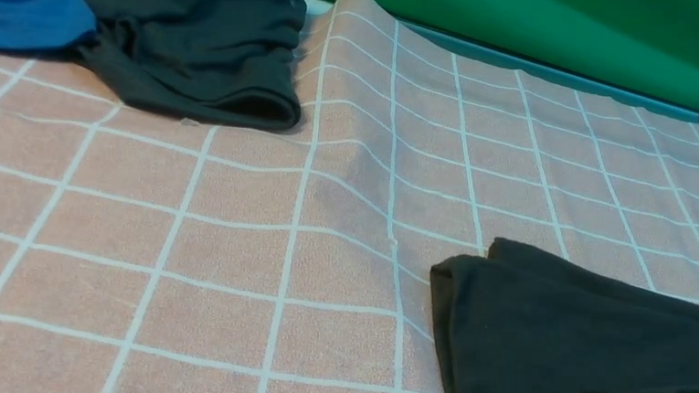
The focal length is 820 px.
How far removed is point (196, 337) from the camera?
0.302 m

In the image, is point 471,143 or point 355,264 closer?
point 355,264

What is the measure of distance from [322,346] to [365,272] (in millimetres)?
54

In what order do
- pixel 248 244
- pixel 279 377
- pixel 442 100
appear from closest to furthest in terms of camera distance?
1. pixel 279 377
2. pixel 248 244
3. pixel 442 100

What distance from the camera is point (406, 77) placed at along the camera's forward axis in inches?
21.40

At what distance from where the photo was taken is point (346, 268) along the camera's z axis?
1.175 ft

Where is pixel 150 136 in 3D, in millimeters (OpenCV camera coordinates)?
(-93, -28, 401)

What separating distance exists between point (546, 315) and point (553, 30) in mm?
325

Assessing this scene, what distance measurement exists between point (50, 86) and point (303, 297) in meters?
0.176

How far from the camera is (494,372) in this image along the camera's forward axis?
32.2 cm

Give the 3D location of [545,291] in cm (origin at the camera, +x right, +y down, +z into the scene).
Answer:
(9.0, 4.4, 37.5)

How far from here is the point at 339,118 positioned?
450 millimetres

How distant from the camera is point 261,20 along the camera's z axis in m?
0.517

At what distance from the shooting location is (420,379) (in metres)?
0.314

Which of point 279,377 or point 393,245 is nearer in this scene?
point 279,377

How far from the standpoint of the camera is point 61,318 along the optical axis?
0.294 metres

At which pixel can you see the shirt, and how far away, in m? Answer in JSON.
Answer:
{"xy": [607, 337], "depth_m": 0.362}

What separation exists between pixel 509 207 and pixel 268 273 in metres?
0.160
